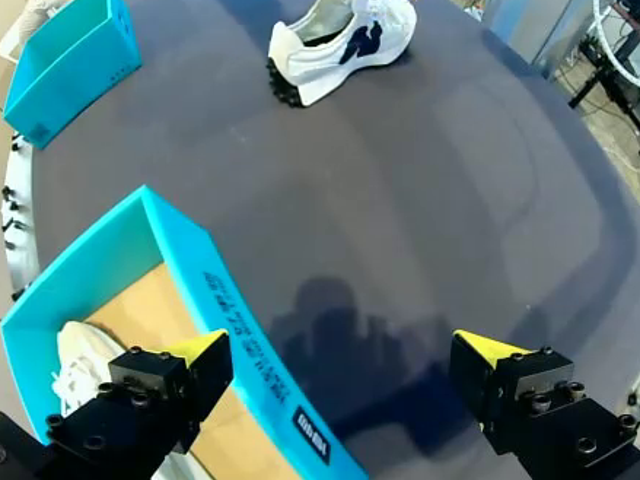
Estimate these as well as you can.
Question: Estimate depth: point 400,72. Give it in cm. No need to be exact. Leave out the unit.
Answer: 42

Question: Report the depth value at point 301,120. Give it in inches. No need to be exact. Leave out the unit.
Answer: 16

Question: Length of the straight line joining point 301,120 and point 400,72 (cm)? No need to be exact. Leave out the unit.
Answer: 18

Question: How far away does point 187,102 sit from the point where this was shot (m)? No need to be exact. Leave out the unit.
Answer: 0.43

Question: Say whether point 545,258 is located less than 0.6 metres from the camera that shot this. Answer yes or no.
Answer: Yes.

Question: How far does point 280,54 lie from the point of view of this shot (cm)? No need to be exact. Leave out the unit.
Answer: 34

